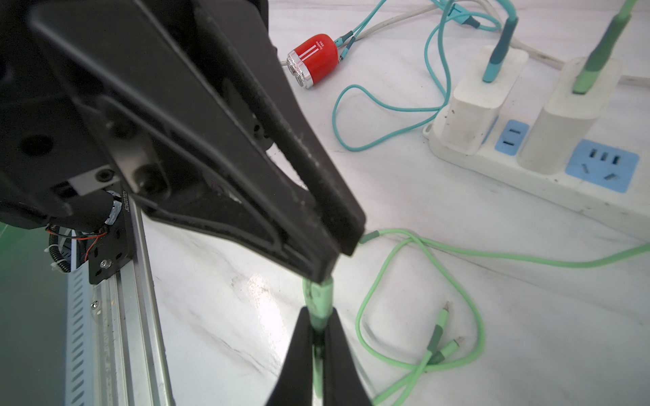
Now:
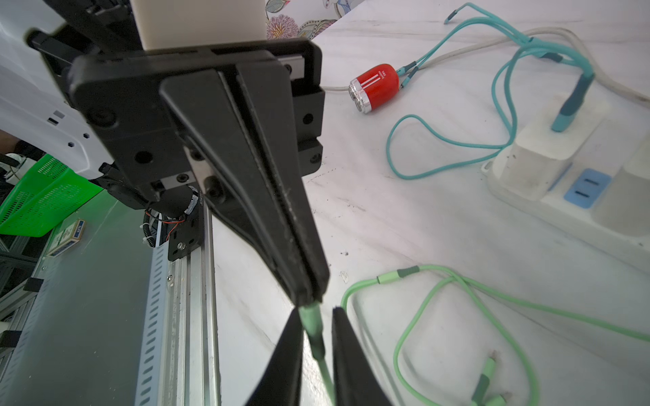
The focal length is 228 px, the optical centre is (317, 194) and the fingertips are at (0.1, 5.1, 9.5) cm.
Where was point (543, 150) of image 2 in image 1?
[478, 100]
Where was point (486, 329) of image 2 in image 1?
[440, 283]
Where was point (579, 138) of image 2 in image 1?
[506, 87]
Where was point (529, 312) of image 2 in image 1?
[477, 260]
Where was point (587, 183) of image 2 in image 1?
[511, 132]
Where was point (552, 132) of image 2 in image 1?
[484, 83]
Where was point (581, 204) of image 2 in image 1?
[508, 152]
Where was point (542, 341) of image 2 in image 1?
[485, 284]
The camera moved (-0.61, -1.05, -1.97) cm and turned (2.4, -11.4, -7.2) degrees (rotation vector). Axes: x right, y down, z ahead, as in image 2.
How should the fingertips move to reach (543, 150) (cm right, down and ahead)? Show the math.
Match in image 1: (478, 100)
Lens distortion: small, but non-square pixels can throw off triangulation
Depth by eye ≈ 15.5 cm
Right of the camera ≈ 15.5 cm
Down from the camera ≈ -2.8 cm
From the fingertips = (right, down, depth) - fingertips = (15.5, -2.8, 15.5) - (0.1, 5.1, 9.5) = (15.4, -7.9, 6.0) cm
Between the fingers? no
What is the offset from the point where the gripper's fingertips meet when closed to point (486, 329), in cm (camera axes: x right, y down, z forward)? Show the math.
Match in image 1: (440, 283)
Lens distortion: small
Corrected for the turn = (440, 283) rotated by (-2.4, 11.4, 7.2) degrees = (494, 328)
Shift in x = 494 - 486 = 8 px, too small to triangulate
Depth by eye ≈ 18.7 cm
Right of the camera ≈ 13.9 cm
Down from the camera ≈ 10.4 cm
From the fingertips = (right, down, depth) - fingertips = (13.9, 10.4, 18.7) - (0.1, 5.1, 9.5) = (13.8, 5.3, 9.2) cm
Between the fingers? no
